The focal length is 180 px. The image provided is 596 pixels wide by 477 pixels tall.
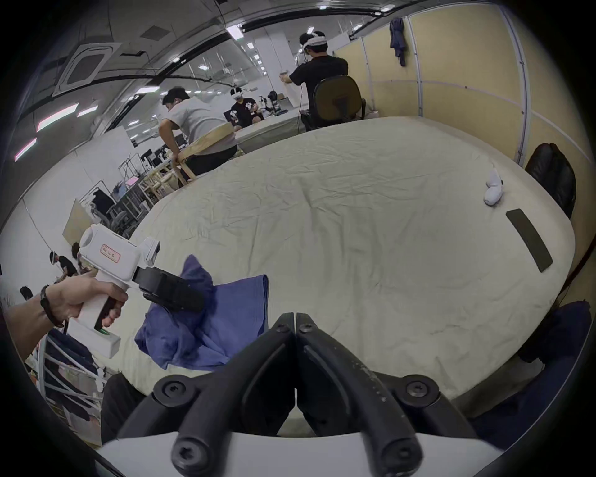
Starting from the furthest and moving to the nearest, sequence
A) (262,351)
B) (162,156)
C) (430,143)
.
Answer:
(162,156)
(430,143)
(262,351)

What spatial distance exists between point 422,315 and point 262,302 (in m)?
0.228

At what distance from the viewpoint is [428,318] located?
0.557 feet

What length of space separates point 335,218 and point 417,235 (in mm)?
160

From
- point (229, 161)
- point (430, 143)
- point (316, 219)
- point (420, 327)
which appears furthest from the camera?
point (229, 161)

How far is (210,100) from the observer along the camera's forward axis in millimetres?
5116

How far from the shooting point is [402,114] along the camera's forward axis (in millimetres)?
1288

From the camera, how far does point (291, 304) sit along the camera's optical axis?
248 mm

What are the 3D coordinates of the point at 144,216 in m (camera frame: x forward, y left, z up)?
(3.025, 3.565, 0.520)

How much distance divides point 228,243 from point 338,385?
389mm

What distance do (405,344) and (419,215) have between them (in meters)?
0.229

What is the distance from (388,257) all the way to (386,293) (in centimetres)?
6.0

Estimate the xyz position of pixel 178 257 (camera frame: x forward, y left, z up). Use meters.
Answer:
(0.429, 0.346, -0.054)

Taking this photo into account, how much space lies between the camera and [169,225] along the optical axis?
61.7cm

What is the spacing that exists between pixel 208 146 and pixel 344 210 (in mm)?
1117

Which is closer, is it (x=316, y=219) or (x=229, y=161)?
(x=316, y=219)

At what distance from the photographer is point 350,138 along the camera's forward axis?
64.3 centimetres

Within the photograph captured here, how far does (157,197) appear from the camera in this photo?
2646 millimetres

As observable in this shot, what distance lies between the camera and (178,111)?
2.600ft

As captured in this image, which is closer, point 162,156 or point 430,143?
point 430,143

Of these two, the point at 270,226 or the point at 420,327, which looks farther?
the point at 270,226

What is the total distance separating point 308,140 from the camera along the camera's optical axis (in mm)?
775

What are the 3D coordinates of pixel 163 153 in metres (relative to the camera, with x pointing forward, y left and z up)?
(4.430, 4.645, 2.960)
